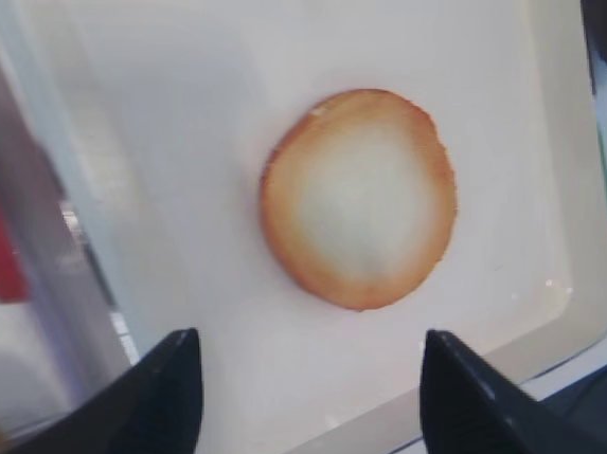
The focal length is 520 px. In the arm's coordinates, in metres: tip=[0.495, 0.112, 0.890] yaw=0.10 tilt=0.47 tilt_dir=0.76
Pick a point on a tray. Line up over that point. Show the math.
Tray: pixel (158, 105)
Spot straight below the gripper: (213, 273)
Gap right in the picture ≈ -0.021 m
Gap up in the picture ≈ 0.069 m
Picture right, in the arm's axes = (cos(yaw), sin(yaw)) = (cos(0.10), sin(0.10)) = (0.995, 0.100)
Picture up, in the arm's axes = (-sin(yaw), cos(yaw)) = (-0.100, 0.995)
Move = gap right * picture right + gap up * picture up = -0.021 * (0.995, 0.100) + 0.069 * (-0.100, 0.995) = (-0.028, 0.067) m
Target = tip + move = (0.495, 0.112) + (-0.028, 0.067) = (0.467, 0.179) m
Distance to move = sqrt((-0.028)^2 + 0.067^2) = 0.073 m
Lined up already (within 0.02 m)? 0.073 >= 0.02, so no
